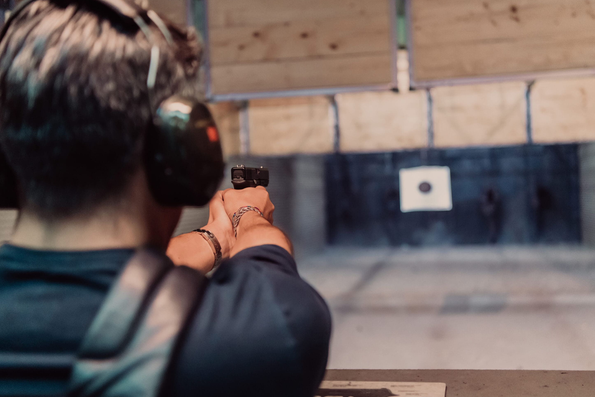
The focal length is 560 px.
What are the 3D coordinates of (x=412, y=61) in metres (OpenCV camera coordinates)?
(0.87, -1.04, 4.21)

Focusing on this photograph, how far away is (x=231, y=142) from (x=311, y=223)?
4511 mm

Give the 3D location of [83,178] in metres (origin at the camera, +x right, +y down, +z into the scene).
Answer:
(-0.26, -0.02, 0.67)

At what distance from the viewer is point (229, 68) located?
14.4 feet

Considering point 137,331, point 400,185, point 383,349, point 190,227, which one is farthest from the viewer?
point 400,185

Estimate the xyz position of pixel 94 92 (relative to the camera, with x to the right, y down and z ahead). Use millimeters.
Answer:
(-234, -122, 642)

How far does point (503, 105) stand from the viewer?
224 inches

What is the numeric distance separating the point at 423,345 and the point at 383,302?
1.53m

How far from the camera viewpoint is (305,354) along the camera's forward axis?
0.68 m

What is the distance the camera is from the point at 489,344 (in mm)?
3733

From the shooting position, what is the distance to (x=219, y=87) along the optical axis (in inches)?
174

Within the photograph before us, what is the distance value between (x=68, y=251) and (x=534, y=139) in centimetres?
563

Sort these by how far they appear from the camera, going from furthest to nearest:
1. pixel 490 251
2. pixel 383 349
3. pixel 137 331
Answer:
pixel 490 251 > pixel 383 349 > pixel 137 331

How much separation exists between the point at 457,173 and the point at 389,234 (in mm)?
1961

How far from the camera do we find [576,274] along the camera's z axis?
6.45 metres

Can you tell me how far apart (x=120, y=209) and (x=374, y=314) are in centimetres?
437

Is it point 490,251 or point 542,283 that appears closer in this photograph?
point 542,283

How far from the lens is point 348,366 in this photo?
134 inches

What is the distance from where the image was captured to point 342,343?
13.0 feet

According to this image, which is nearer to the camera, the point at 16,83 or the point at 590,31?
the point at 16,83

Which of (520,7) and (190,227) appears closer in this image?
(520,7)

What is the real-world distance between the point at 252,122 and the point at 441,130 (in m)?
2.00

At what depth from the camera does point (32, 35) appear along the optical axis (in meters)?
0.66
